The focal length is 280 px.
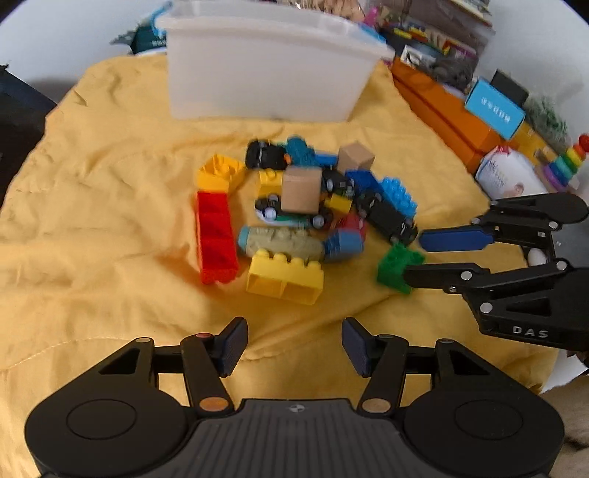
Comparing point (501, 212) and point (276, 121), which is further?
point (276, 121)

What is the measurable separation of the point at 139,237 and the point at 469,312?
28.1 centimetres

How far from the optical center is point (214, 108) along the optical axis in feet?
0.903

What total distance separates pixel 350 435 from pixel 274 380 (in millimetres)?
108

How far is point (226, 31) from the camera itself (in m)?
0.187

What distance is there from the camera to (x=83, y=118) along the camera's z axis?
22.4cm

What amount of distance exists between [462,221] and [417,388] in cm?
21.5

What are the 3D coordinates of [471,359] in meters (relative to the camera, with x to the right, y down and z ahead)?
(0.060, 0.033, 0.075)

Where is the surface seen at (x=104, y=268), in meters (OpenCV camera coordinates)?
(-0.128, 0.005, 0.154)

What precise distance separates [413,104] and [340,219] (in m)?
0.412

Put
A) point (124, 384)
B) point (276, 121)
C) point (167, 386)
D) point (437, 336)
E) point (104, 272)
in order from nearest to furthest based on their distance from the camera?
point (124, 384) < point (167, 386) < point (104, 272) < point (437, 336) < point (276, 121)

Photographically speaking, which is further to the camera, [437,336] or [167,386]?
[437,336]

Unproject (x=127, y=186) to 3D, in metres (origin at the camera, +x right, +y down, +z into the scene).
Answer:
(-0.145, -0.065, 0.202)

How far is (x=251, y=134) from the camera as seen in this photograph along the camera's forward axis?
0.281 meters

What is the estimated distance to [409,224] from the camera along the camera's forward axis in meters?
0.234

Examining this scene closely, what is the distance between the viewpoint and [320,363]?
0.161 m

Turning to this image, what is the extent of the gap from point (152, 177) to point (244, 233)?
10.9 cm

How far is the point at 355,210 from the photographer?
238 millimetres

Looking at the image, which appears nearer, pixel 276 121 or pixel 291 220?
pixel 291 220

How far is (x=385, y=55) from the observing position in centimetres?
23.1

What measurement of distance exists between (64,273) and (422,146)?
1.471 feet

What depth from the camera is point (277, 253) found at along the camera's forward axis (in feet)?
0.592

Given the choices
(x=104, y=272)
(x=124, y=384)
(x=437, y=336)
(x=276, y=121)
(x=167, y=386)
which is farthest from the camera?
(x=276, y=121)
